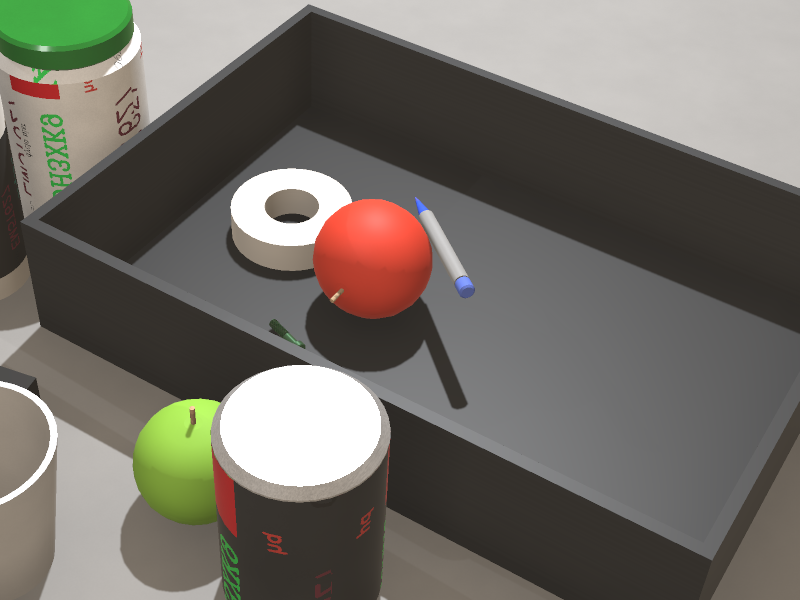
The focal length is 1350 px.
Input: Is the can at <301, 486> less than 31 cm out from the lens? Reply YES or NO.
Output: NO
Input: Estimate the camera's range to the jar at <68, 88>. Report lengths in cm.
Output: 70.9 cm
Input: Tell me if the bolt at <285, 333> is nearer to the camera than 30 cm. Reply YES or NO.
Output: NO
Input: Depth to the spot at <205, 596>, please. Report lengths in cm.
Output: 62.1 cm
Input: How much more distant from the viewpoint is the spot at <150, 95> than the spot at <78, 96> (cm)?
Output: 19.1 cm
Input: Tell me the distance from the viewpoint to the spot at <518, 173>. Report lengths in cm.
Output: 83.6 cm
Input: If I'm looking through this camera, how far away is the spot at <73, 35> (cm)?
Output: 70.5 cm
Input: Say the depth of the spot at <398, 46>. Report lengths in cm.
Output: 82.8 cm
